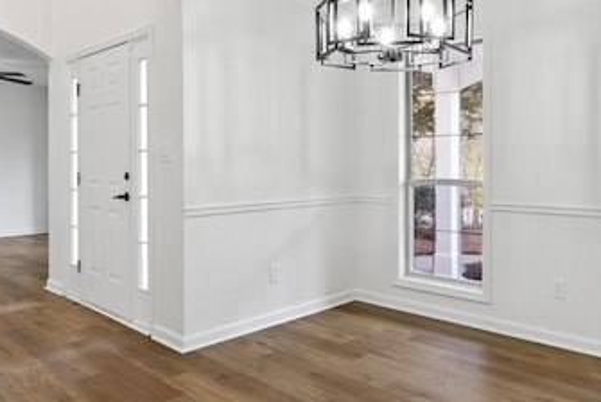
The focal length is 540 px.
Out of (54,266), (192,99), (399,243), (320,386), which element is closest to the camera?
(320,386)

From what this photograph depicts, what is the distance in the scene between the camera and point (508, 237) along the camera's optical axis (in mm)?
3819

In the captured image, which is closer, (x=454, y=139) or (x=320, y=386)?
(x=320, y=386)

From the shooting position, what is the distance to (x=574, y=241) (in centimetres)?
351

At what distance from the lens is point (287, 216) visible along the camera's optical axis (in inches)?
171

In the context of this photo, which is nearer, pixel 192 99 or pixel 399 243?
pixel 192 99

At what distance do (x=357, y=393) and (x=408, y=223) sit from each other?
6.31 feet

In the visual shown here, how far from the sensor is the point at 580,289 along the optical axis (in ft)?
11.5

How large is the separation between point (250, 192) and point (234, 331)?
101cm

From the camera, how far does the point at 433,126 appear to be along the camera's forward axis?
172 inches

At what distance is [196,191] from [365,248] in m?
1.78

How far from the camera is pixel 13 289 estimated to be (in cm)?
552

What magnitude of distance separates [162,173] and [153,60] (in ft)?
2.70

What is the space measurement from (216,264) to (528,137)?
2.37 metres

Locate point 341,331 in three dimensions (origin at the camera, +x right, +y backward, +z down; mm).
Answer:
(315, -4045, 957)

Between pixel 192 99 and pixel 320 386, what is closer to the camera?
pixel 320 386

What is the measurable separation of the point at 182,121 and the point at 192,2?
82cm

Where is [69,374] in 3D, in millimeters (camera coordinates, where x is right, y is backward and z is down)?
(-1369, -3335, 1020)

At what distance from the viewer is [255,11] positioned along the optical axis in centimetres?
403

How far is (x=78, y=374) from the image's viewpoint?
10.9 feet

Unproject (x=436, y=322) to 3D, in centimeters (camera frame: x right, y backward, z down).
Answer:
(107, -420, 93)

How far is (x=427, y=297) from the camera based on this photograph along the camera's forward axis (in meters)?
4.34

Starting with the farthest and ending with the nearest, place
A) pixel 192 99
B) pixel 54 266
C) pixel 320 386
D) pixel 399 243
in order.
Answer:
pixel 54 266 > pixel 399 243 > pixel 192 99 > pixel 320 386
